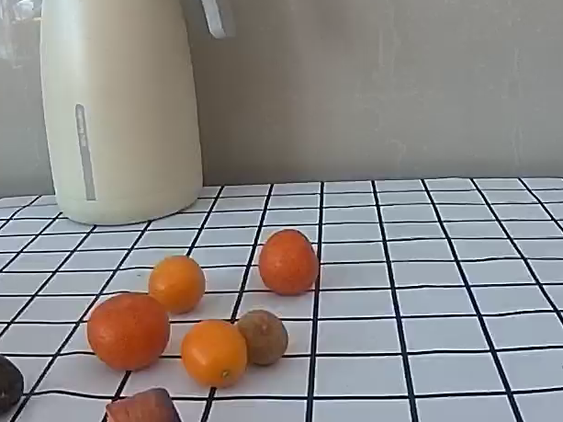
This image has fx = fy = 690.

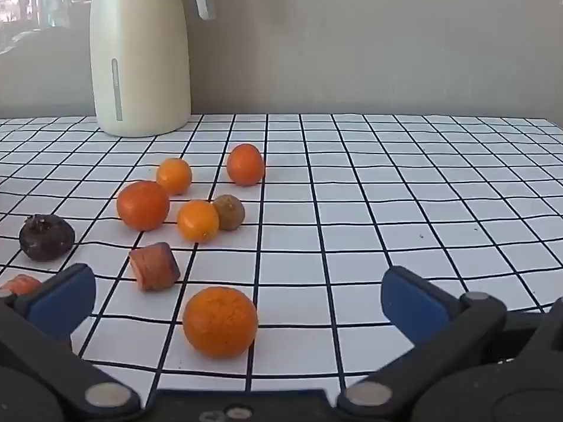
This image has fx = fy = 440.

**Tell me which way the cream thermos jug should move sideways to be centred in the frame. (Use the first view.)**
right

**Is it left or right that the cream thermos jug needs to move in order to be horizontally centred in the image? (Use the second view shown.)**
right

